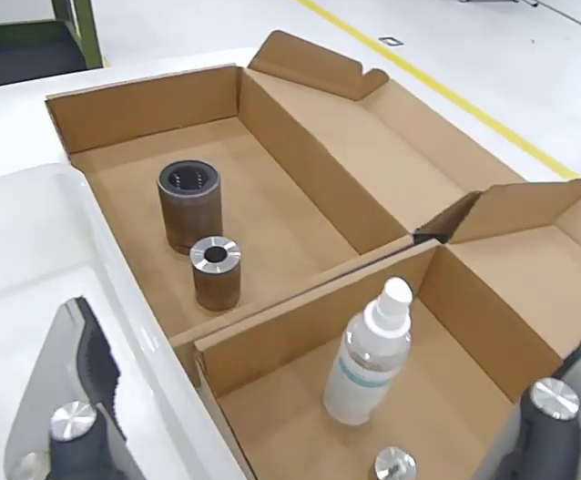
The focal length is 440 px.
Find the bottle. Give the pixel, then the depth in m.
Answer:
(369, 367), 0.243 m

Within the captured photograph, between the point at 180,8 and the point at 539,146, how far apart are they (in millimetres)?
1952

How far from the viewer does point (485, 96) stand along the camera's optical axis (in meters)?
2.13

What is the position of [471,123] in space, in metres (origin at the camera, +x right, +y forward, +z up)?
(0.793, 1.908, 0.521)

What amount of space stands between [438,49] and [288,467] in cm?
266.4

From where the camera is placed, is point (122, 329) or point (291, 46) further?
point (291, 46)

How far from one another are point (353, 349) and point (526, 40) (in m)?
3.28

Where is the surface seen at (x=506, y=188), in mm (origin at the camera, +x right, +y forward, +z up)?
(178, 350, 44)

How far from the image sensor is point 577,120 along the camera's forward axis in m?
2.10

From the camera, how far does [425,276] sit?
0.37m

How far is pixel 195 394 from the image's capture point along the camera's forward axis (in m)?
0.22

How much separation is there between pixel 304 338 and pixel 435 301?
125mm

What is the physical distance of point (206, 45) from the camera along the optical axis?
2141 millimetres

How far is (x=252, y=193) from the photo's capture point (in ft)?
1.53

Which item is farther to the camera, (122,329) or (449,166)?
(449,166)

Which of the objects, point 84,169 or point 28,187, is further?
point 84,169

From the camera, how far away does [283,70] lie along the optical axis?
55.4 centimetres

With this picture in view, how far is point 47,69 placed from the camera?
0.99 m
